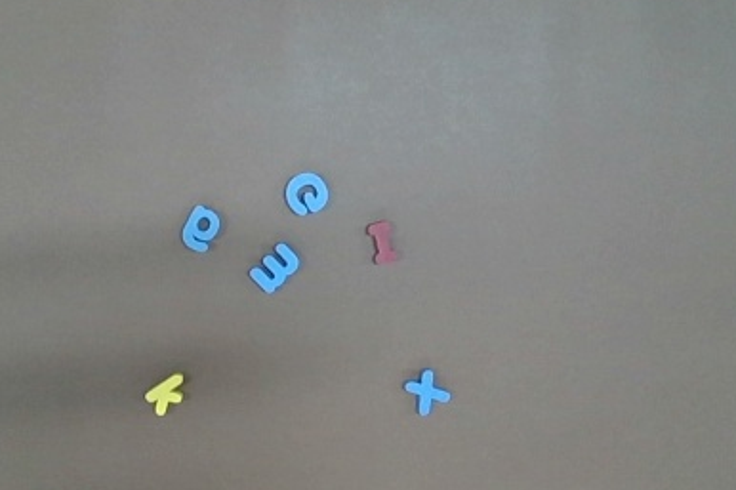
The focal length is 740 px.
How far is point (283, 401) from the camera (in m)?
0.596
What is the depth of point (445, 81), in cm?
55.8
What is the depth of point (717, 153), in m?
0.574
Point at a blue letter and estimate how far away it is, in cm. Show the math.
Pixel: (281, 267)
Edges: (258, 285), (292, 251)
Span in the image = sqrt((292 - 258)^2 + (285 - 251)^2) = 48 px
Physical span: about 3.7 cm
Depth = focal length * physical span / span in the image = 740 * 3.7 / 48 = 57.0 cm
